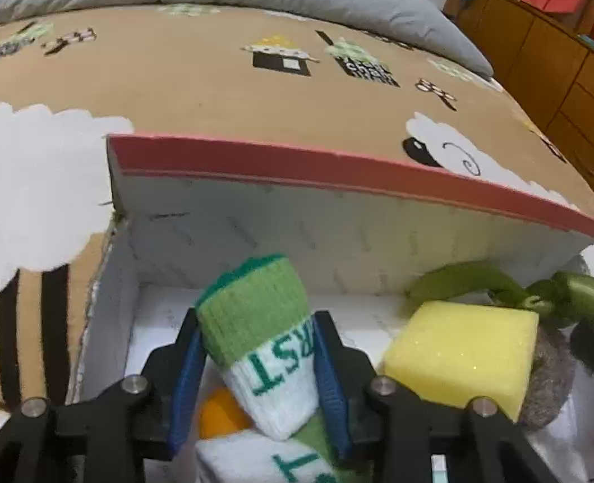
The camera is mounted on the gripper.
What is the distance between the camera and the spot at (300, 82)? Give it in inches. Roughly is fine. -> Approx. 15 in
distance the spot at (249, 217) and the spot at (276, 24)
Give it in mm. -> Approx. 584 mm
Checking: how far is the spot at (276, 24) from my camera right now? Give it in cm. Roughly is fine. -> Approx. 55 cm
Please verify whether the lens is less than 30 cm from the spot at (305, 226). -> Yes
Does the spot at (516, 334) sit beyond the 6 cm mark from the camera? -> Yes
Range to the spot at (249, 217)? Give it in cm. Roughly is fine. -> Approx. 13 cm
